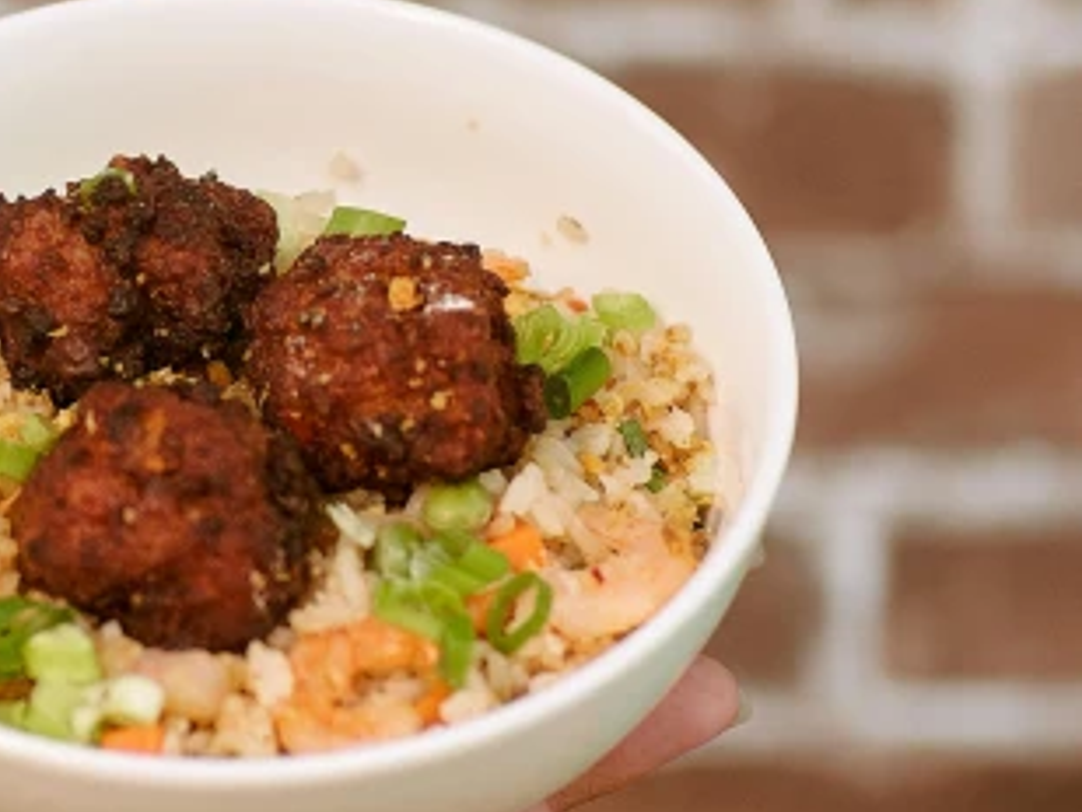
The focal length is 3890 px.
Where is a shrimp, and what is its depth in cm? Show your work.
Location: (358, 687)
Endpoints: (274, 719), (439, 659)
Apparent size = √((439 - 274)² + (719 - 659)²) = 176 px
Actual size ≈ 2.6 cm
Distance = focal length × actual size / apparent size = 3890 × 2.6 / 176 = 57.5 cm
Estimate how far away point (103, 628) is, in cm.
59.0
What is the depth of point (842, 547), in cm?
84.8
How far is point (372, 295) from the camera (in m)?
0.610
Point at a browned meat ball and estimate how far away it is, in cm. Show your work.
Location: (169, 516)
Endpoints: (26, 484), (313, 547)
Apparent size = √((313 - 26)² + (547 - 484)²) = 294 px
Actual size ≈ 4.4 cm
Distance = focal length × actual size / apparent size = 3890 × 4.4 / 294 = 58.2 cm
